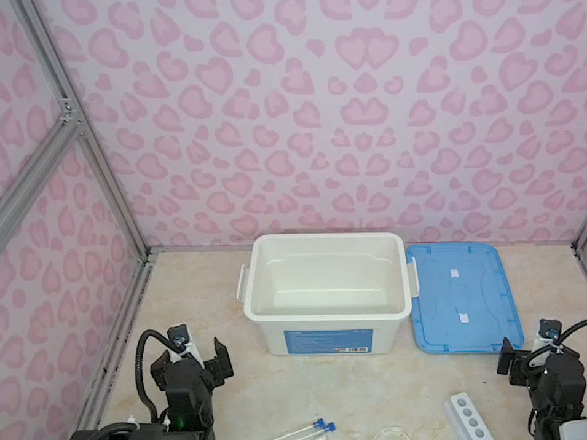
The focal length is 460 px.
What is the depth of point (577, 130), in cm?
101.4
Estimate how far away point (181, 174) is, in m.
1.09
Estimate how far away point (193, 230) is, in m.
1.22
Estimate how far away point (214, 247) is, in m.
1.27
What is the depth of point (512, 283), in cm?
114.3
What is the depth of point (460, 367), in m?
1.01
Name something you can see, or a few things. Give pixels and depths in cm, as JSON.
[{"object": "blue plastic bin lid", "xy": [463, 287], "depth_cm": 113.6}]
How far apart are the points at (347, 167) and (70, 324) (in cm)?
69.7
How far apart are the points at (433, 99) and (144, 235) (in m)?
0.81
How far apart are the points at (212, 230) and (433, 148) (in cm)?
60.2
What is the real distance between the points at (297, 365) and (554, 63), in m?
0.81
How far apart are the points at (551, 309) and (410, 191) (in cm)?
44.2
